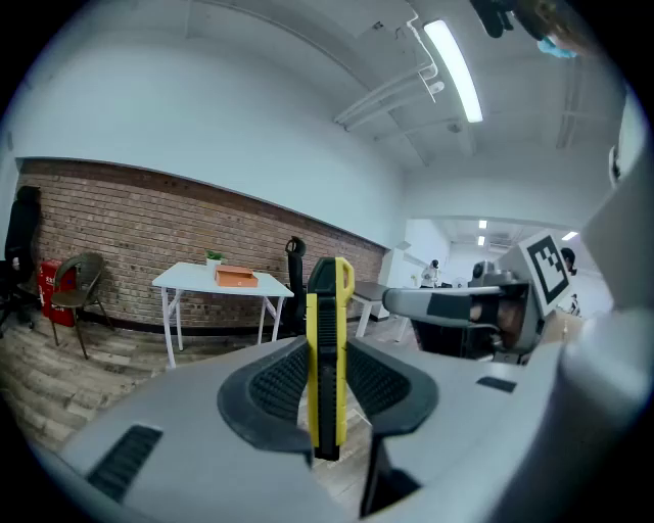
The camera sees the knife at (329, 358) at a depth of 10.3 cm.
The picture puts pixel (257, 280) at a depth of 93.2 cm.
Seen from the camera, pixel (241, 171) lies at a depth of 117.1 cm.
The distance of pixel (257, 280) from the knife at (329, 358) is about 94.9 cm.
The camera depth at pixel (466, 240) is 484.6 cm.
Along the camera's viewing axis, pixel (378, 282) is 297.1 cm out.
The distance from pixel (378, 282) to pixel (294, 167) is 247.5 cm.
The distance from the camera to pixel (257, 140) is 118.1 cm.
